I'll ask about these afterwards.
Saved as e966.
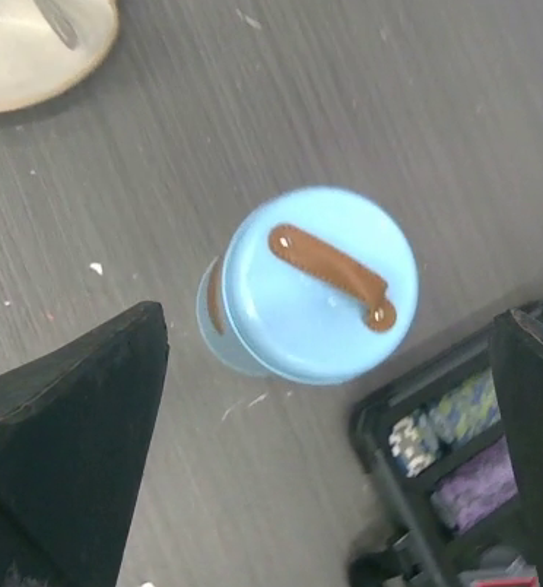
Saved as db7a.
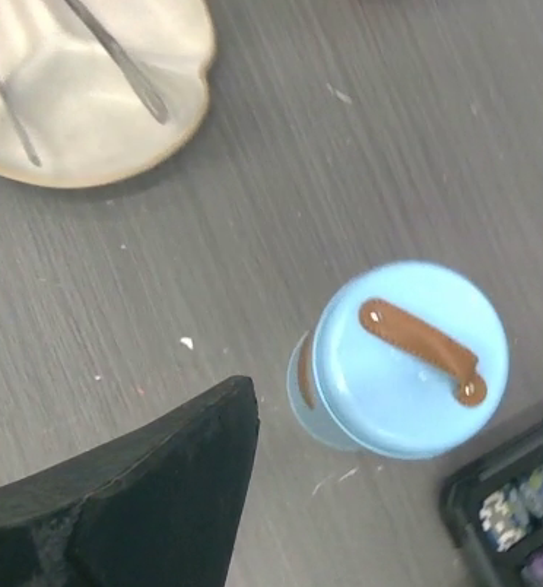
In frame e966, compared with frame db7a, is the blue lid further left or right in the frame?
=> left
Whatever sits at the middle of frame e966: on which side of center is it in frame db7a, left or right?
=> right
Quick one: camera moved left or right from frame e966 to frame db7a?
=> left
